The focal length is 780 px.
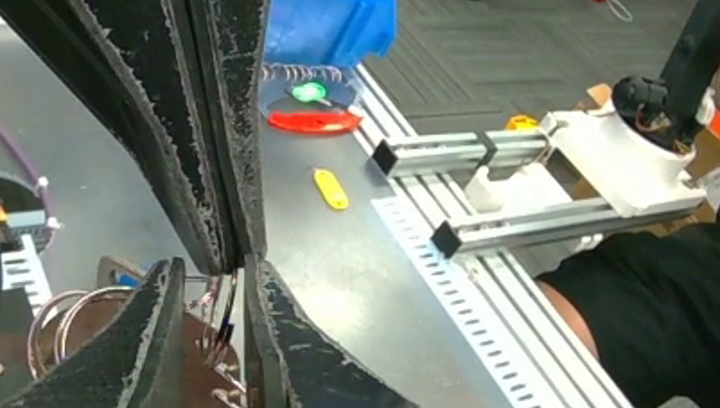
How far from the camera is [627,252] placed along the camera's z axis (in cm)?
99.1

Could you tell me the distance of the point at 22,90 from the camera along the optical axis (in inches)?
26.13

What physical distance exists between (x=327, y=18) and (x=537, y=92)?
2.26 meters

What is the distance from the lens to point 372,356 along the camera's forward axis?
25.04 inches

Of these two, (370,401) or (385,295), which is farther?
(385,295)

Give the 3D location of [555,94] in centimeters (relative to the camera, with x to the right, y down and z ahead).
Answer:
(70.5, -40.8, 302.5)

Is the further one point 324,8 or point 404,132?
point 404,132

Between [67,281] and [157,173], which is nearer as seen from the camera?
[157,173]

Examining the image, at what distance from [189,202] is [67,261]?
0.47 m

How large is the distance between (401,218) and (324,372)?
2.249 ft

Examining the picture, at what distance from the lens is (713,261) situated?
1.04 metres

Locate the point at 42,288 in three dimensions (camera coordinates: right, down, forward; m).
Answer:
(-0.229, 0.062, 0.533)

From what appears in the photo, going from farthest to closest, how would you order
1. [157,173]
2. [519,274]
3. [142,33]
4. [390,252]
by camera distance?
[519,274], [390,252], [157,173], [142,33]

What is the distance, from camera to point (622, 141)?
924 mm

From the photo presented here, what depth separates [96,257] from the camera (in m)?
0.57

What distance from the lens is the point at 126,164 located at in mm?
659

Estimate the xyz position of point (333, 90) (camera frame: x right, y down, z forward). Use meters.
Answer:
(-0.033, -0.127, 0.873)

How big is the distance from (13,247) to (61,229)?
43 millimetres

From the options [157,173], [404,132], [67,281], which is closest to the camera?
[157,173]

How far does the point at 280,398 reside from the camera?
3.31 inches

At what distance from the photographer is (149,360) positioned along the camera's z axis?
9.1cm

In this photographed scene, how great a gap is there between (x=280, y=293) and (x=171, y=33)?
1.68 inches
